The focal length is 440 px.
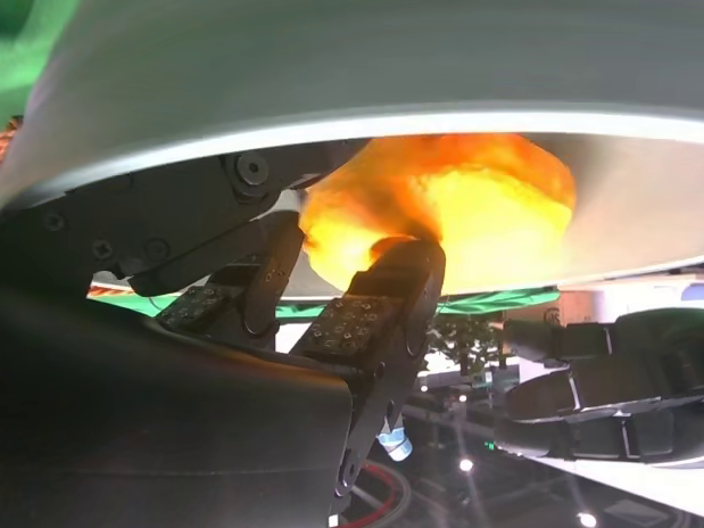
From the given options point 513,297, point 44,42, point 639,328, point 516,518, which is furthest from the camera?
point 516,518

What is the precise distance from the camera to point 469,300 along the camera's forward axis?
1076mm

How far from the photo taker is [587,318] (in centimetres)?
205.3

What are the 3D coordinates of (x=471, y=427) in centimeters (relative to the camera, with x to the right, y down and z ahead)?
(152.8, 208.9, 562.3)

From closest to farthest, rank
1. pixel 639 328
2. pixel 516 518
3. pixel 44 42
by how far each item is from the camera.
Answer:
pixel 44 42 → pixel 639 328 → pixel 516 518

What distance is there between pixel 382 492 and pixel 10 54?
5434 mm

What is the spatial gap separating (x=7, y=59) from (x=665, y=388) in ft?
1.05

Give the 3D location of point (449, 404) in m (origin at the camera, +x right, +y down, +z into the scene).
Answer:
(1.278, 1.836, 5.754)

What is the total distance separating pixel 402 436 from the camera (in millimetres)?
1234

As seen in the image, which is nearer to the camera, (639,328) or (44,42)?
(44,42)

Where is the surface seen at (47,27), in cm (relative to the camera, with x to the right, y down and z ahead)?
(-10.4, -8.1, 15.0)

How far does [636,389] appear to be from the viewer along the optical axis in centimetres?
21.9

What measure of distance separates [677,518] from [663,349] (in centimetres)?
449.9

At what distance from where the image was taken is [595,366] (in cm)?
23.1

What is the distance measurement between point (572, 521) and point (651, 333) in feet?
14.42

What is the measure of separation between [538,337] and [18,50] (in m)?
0.28

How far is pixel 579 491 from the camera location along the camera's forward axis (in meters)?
4.14

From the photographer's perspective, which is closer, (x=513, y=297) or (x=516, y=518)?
(x=513, y=297)

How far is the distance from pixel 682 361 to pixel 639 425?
0.132ft

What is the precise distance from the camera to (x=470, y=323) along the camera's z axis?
13.615ft

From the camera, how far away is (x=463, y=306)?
1.10m

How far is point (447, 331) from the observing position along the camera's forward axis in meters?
4.18
